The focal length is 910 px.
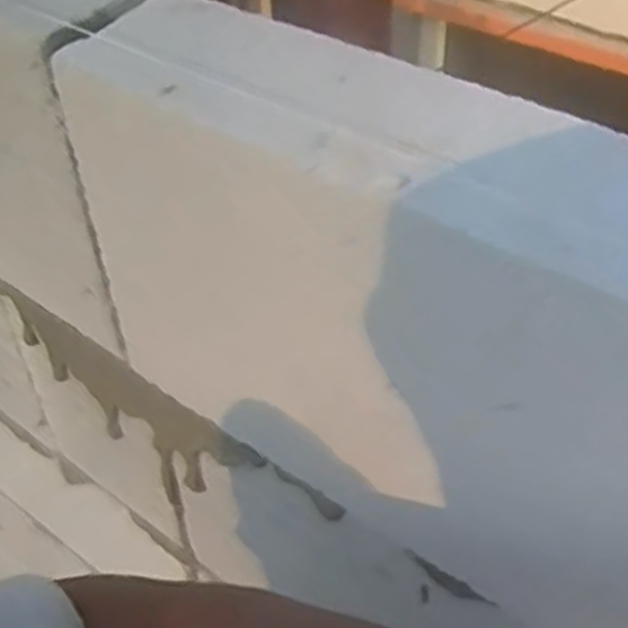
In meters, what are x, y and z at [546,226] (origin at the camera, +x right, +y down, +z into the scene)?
(0.070, -0.027, 0.276)

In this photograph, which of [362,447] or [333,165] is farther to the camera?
[362,447]

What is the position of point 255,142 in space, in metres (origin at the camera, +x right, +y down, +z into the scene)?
(-0.021, -0.061, 0.322)

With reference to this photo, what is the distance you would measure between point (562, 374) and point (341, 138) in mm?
111

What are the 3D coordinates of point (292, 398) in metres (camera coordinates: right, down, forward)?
(-0.010, 0.038, 0.407)

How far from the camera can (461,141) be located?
313 mm

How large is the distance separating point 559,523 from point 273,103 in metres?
0.187

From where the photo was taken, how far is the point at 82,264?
47.2cm

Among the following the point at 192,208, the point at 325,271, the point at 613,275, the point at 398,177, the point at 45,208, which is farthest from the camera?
the point at 45,208

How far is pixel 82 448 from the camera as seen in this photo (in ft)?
2.217

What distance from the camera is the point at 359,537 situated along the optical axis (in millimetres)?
450

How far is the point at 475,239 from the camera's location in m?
0.280

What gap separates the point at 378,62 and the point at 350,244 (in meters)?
0.084

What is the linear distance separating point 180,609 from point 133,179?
185mm

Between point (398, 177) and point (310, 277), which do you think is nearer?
point (398, 177)

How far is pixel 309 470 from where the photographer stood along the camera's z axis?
0.443 meters

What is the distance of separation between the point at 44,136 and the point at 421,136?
19.0cm

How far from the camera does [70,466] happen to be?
0.712m

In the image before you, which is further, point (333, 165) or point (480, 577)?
point (480, 577)

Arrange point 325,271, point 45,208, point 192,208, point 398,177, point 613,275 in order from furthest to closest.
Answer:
point 45,208 > point 192,208 > point 325,271 > point 398,177 > point 613,275

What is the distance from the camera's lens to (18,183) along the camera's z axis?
1.511 feet

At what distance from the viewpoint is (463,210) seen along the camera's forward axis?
287 mm

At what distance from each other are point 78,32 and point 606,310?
9.58 inches
